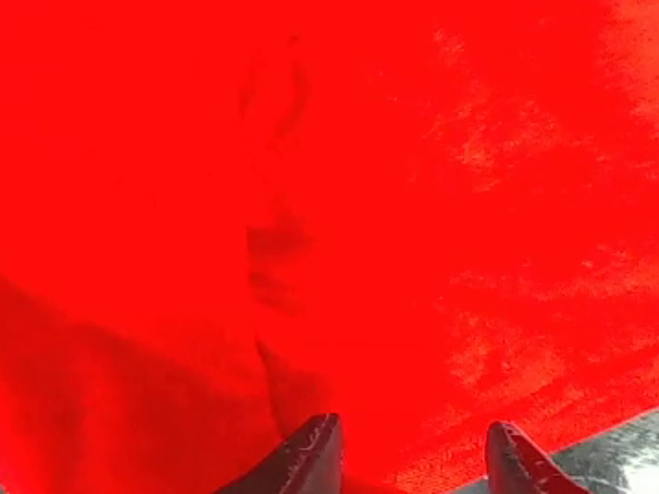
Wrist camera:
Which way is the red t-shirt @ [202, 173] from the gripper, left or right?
Left.
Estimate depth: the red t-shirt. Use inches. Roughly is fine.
6 inches.
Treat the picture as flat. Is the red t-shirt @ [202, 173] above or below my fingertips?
Above.
